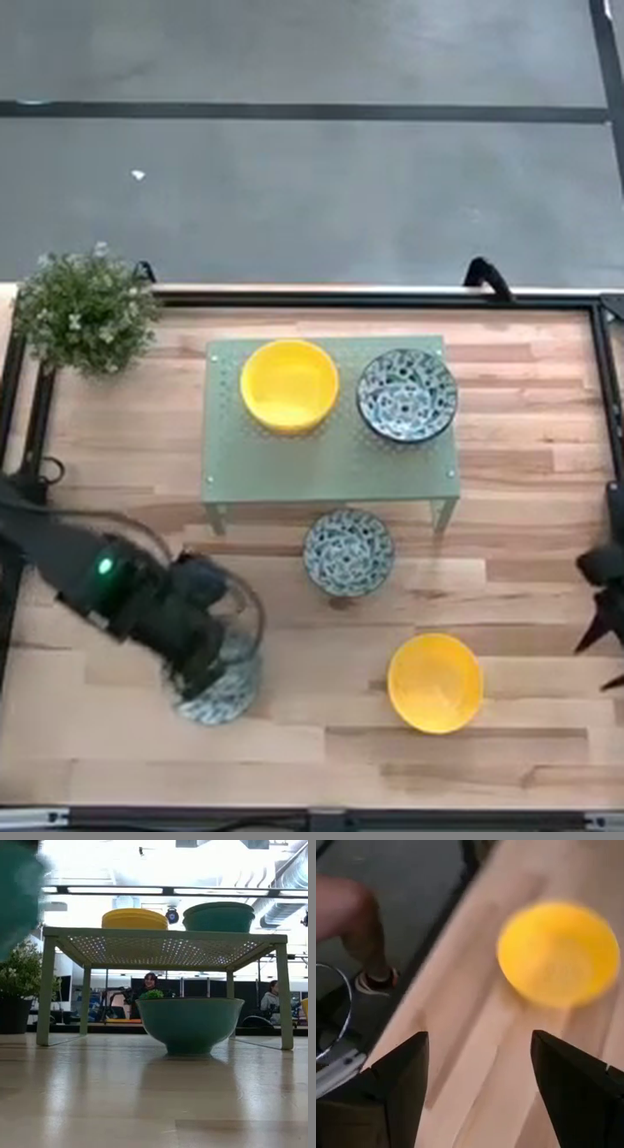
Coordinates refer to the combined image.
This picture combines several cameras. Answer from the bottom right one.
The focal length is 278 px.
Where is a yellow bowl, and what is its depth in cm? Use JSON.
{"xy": [559, 951], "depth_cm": 32.8}
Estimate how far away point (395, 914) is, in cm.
146.0
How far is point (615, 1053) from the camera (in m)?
0.279
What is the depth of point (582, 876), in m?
0.370
